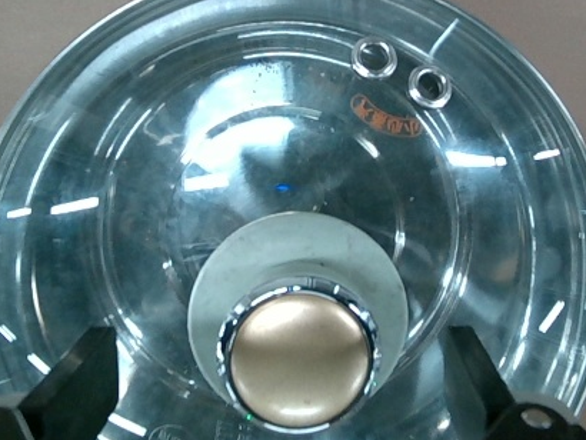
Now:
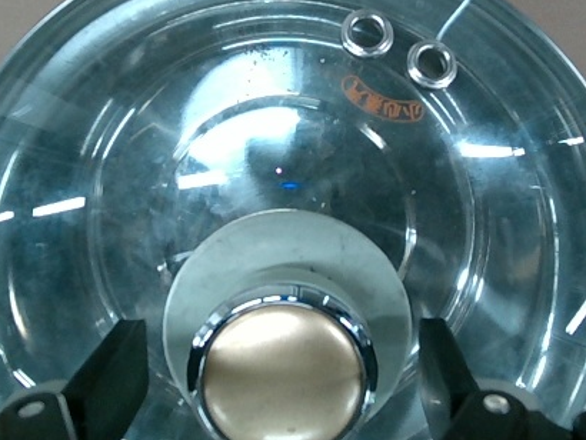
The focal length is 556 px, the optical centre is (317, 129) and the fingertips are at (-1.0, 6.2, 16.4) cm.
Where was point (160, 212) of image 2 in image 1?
[168, 211]
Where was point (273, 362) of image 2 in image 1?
[293, 343]
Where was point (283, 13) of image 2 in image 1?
[285, 30]
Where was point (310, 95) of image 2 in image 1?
[311, 106]
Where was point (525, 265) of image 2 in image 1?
[505, 265]
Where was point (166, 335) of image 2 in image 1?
[191, 322]
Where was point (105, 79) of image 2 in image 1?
[122, 91]
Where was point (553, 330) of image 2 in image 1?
[530, 322]
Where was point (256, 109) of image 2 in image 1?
[260, 117]
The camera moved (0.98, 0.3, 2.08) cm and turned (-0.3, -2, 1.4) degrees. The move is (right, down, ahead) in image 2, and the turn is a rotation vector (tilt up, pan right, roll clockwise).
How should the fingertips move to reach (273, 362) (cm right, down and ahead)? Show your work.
In image 1: (293, 343)
Lens distortion: small
Without the rotation = (293, 343) rotated by (0.3, 2, -1.4) degrees = (318, 340)
Shift in x = 318 - 273 = 45 px
Pixels from centre = 318 - 317 = 1 px
Depth = (focal length · move right - pixels from centre · move ahead) / shift = (556 · 0.98 - 1 · 2.08) / 45 = (544.88 - 2.08) / 45 = 542.8 / 45 = 12.1 cm
Right of the camera = (x - centre x) · depth / focal length = (273 - 317) · 12.1 / 556 = -1.0 cm
Down from the camera = (y - centre y) · depth / focal length = (362 - 129) · 12.1 / 556 = 5.1 cm
From the fingertips = (right, down, depth) - fingertips = (-1.0, 5.1, 12.1) - (-1.0, 6.2, 16.4) = (0.0, -1.1, -4.3) cm
Would the fingertips close on that exact spot? maybe
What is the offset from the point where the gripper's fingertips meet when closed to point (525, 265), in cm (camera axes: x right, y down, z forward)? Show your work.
In image 1: (505, 265)
Lens distortion: small
Without the rotation = (505, 265) rotated by (0.3, 2, -1.4) degrees = (530, 259)
Shift in y = 259 - 265 = -6 px, too small to triangulate
Estimated depth ≈ 18.7 cm
Right of the camera = (x - centre x) · depth / focal length = (525 - 317) · 18.7 / 556 = 7.0 cm
Down from the camera = (y - centre y) · depth / focal length = (265 - 129) · 18.7 / 556 = 4.6 cm
From the fingertips = (right, down, depth) - fingertips = (7.0, 4.6, 18.7) - (-1.0, 6.2, 16.4) = (8.0, -1.6, 2.3) cm
Would the fingertips close on that exact spot? no
